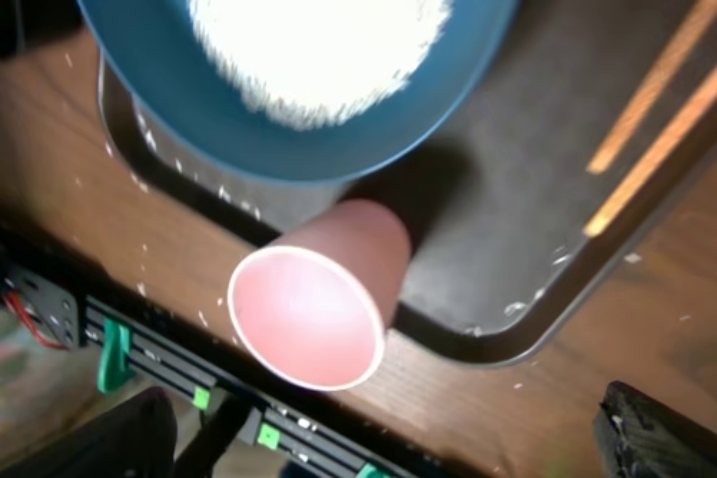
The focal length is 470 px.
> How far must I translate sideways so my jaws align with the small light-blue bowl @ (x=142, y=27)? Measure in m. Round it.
Left 0.12 metres
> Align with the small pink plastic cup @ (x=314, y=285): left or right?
Left
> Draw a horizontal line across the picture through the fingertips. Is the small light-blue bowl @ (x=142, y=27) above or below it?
Above
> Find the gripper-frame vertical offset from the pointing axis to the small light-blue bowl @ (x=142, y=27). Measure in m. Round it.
Up 0.08 metres
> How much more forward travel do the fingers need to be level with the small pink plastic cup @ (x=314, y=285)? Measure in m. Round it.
0.12 metres
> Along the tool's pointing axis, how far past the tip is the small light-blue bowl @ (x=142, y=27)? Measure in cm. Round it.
19 centimetres
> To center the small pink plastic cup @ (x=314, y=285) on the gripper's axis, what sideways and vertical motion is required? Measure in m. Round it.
Left 0.03 metres, down 0.03 metres
